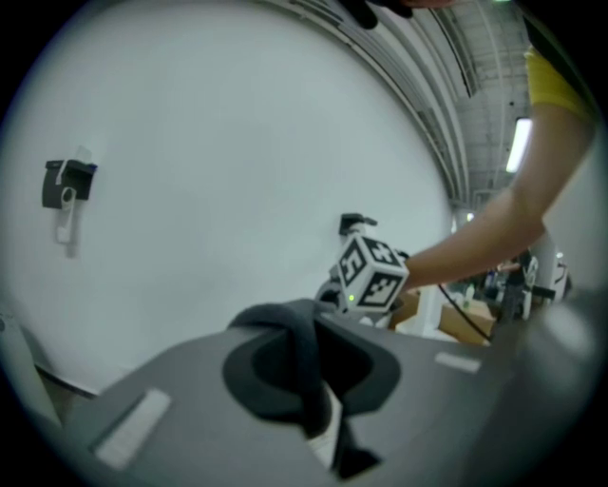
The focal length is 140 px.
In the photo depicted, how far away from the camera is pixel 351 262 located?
176 mm

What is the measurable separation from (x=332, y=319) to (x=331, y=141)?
0.701 meters

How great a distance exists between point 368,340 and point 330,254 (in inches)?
22.30

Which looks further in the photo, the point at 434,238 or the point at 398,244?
the point at 434,238

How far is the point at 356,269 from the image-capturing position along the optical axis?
16.2cm

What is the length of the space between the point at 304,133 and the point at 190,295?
0.706 meters

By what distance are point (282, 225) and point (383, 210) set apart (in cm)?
66.9

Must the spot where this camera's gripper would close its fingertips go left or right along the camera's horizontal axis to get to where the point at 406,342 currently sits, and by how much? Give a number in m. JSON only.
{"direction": "right", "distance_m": 0.038}

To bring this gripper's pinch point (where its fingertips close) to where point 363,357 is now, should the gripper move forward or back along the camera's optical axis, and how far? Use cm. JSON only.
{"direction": "back", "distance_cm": 5.8}

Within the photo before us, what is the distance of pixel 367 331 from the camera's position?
7.0cm

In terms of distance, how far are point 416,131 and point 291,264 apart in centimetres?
205.1

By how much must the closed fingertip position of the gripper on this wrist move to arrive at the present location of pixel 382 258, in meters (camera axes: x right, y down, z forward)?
(0.085, -0.036, 0.049)

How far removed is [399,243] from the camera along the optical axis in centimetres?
98.5

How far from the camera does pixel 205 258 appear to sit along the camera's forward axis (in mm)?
375

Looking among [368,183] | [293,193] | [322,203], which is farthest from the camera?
[368,183]

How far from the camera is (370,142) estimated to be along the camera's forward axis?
27.63 inches

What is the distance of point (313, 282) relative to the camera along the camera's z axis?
590 millimetres

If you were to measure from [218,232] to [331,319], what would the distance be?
0.412 m

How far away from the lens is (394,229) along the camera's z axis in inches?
36.18

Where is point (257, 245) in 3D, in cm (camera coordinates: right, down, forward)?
(-15.3, 0.7, 45.4)

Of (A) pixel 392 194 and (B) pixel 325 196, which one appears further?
(A) pixel 392 194

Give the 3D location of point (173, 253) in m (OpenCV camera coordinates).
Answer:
(-0.376, 0.028, 0.324)

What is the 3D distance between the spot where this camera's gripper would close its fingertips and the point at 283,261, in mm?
407

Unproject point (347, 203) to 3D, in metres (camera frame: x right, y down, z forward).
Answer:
(0.199, -0.191, 0.642)

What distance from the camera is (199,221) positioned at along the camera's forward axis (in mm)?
356

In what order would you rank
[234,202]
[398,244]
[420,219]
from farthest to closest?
[420,219]
[398,244]
[234,202]
